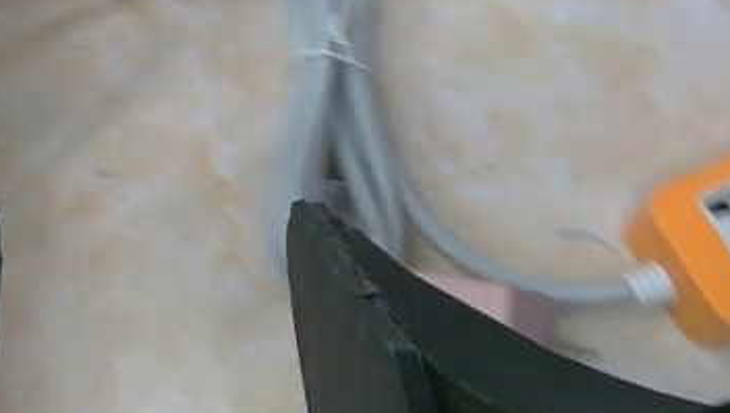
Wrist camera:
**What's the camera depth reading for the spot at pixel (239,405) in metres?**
0.315 m

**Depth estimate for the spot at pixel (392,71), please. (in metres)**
0.353 m

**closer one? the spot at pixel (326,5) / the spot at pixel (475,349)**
the spot at pixel (475,349)

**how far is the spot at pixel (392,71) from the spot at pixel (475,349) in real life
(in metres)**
0.270 m

